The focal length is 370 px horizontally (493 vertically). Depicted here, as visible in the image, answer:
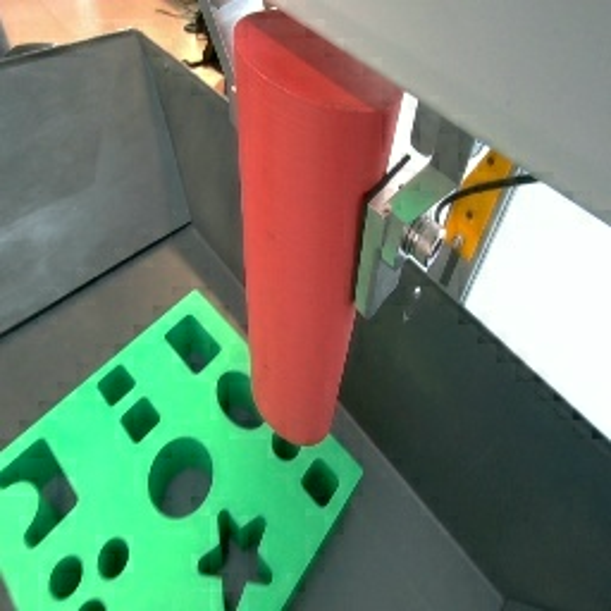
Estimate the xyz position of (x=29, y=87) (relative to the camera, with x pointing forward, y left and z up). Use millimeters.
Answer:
(439, 319, 195)

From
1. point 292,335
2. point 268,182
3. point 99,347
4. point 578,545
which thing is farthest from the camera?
point 99,347

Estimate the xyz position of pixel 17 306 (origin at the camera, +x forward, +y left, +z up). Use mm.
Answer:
(420, 320, -1)

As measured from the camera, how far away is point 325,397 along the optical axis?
0.612 feet

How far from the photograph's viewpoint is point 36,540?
28.8 cm

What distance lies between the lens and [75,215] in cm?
45.6

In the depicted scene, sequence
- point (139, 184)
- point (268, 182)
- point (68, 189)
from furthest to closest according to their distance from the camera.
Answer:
point (139, 184) → point (68, 189) → point (268, 182)

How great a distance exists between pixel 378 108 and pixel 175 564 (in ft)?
0.913

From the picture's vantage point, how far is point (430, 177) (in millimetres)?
106

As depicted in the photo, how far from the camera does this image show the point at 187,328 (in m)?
0.402

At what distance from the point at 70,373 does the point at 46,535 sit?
0.139 meters

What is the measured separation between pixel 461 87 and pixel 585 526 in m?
0.311

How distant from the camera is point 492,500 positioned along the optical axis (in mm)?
318

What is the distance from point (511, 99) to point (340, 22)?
0.036 meters

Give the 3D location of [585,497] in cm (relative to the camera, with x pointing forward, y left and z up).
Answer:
(26.7, -20.8, -10.4)

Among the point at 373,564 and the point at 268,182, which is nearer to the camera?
the point at 268,182

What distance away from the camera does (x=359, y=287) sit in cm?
13.7

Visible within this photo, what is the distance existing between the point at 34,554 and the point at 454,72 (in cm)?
34.4

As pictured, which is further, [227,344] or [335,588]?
[227,344]

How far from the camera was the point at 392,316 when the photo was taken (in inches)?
13.79

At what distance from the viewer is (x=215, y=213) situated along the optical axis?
48.7cm

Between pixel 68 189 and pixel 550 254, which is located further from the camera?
pixel 68 189
